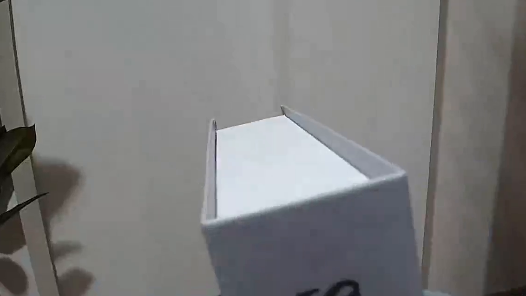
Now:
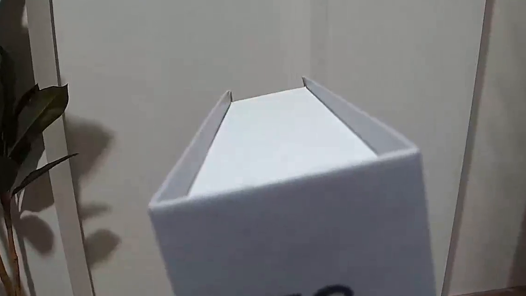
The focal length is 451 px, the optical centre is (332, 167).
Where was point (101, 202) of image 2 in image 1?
[73, 240]
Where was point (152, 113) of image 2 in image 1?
[120, 148]
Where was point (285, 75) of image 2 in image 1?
[252, 103]
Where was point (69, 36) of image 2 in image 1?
[34, 76]
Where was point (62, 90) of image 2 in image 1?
[29, 130]
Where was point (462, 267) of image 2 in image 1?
[436, 278]
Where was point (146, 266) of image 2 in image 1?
out of view
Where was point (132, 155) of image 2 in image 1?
[101, 191]
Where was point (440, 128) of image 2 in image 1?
[404, 145]
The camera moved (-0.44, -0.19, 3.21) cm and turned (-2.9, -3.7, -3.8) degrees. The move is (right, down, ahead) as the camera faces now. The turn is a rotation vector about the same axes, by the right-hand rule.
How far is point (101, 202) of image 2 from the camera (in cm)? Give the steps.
In image 1: (73, 240)
Lens distortion: too large to triangulate
Depth by eye ≈ 149.7 cm
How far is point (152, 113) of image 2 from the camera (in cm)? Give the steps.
In image 1: (120, 148)
Lens distortion: small
Without the rotation = (120, 148) rotated by (2.9, 3.7, 3.8) degrees = (156, 113)
Disparity in x = 156 - 152 = 4 px, too small to triangulate
Depth by eye ≈ 143.1 cm
